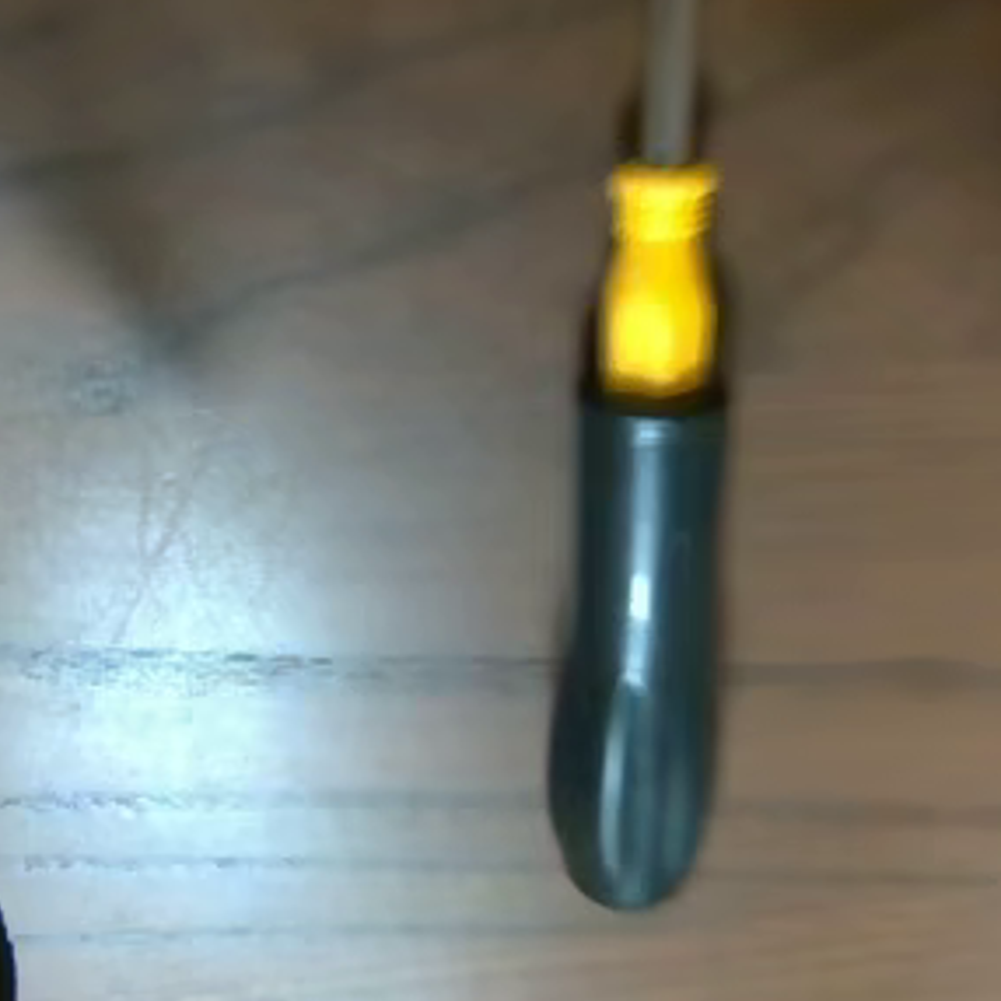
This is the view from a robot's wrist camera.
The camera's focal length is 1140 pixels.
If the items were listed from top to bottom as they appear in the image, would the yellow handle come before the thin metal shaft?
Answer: no
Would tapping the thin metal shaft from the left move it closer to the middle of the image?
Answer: no
